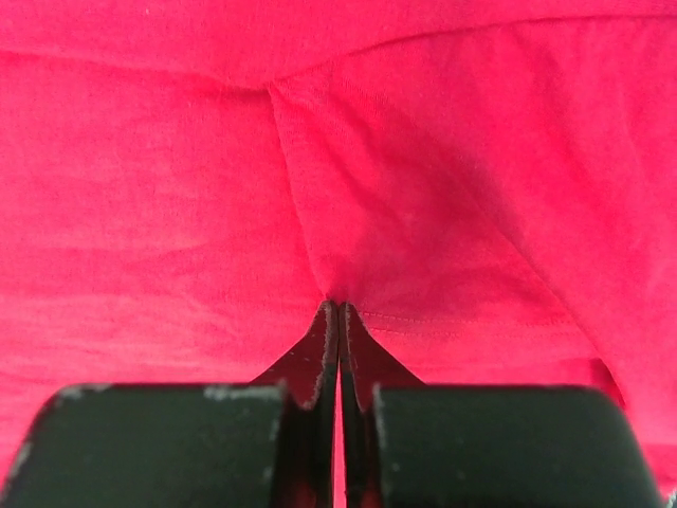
**Question:** The spot at [245, 150] and the spot at [119, 295]: which one is nearer to the camera? Tell me briefly.
**Answer:** The spot at [245, 150] is nearer.

**Question:** Depth reading at the spot at [553, 67]? Use cm. Tell me briefly.
**Answer:** Around 11.4 centimeters.

**Question:** How far does the camera sit from the spot at [87, 160]? Use cm. Tell me briefly.
**Answer:** Depth: 12.9 centimeters.

**Question:** Distance from the spot at [87, 160] to the spot at [245, 150]? Use cm. Tell me briefly.
**Answer:** Best guess: 5.1 centimeters.

**Question:** Give an estimate of the distance between the spot at [346, 199] and the spot at [119, 295]. Use cm. Tell me briefly.
**Answer:** ~9.0 centimeters

